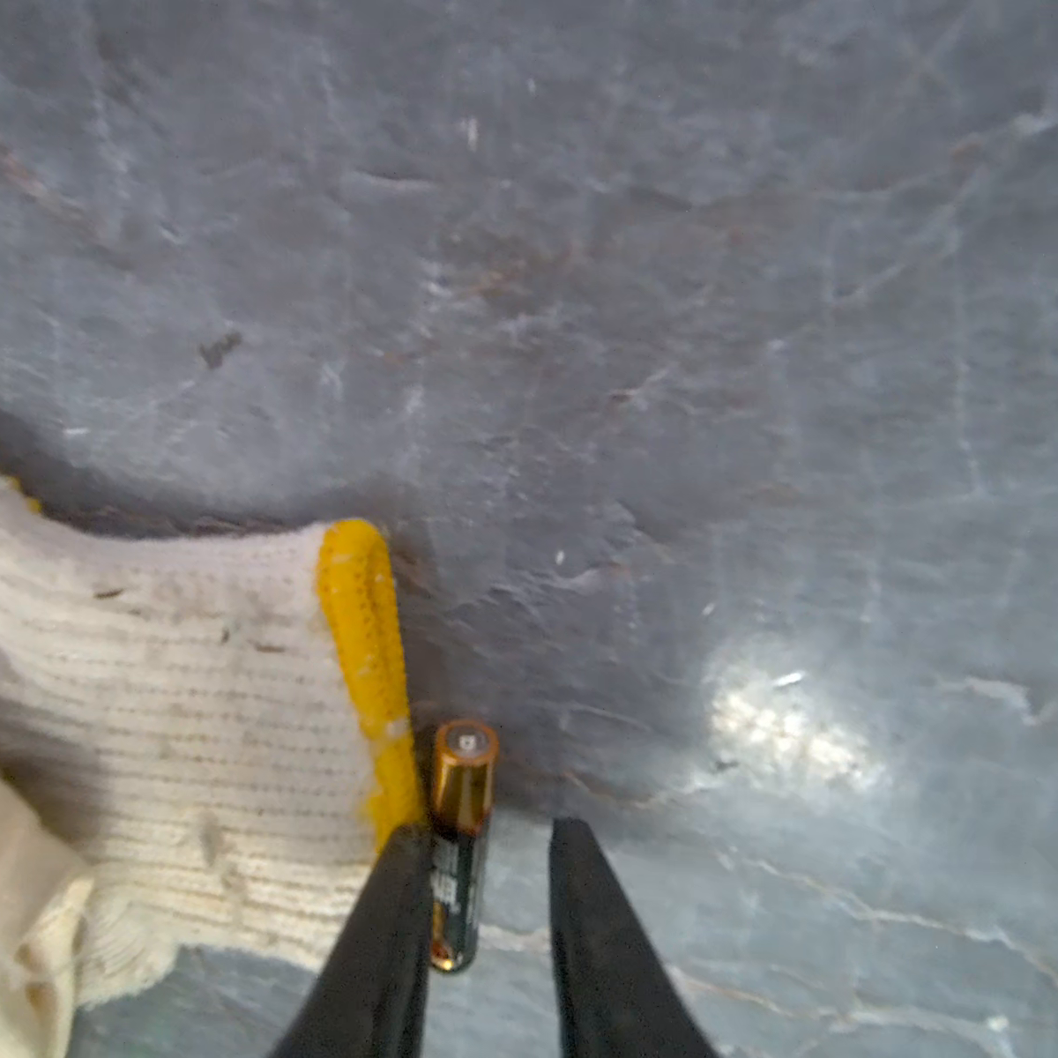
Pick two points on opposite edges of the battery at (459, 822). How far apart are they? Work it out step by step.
Physical size ≈ 4.1 cm
Edges: (448, 972), (468, 720)
Apparent size = √((468 - 448)² + (972 - 720)²) = 253 px
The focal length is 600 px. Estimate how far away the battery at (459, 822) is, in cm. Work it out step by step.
Depth = focal length × physical size / apparent size = 600 × 4.1 / 253 = 9.7 cm
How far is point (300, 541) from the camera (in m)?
0.082
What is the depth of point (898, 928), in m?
0.100
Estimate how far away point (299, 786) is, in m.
0.091
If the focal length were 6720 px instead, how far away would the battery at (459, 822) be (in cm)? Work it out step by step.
Depth = focal length × physical size / apparent size = 6720 × 4.1 / 253 = 108.9 cm
